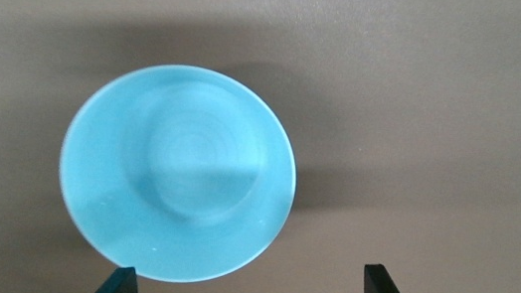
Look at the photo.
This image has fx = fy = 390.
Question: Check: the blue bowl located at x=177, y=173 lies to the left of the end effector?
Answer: Yep

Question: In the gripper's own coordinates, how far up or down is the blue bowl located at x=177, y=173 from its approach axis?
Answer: 2.6cm up

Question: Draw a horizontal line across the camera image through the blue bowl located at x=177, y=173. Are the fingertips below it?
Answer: Yep

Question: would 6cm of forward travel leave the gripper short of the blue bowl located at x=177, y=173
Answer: Yep

